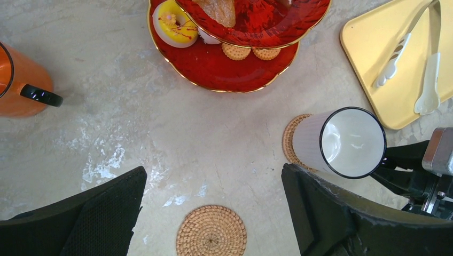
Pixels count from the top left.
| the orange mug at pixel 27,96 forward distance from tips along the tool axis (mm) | 116 |
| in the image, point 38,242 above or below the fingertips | below |
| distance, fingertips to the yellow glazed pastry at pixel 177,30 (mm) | 248 |
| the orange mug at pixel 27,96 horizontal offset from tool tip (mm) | 216 left |
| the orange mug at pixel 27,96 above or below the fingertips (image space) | above |
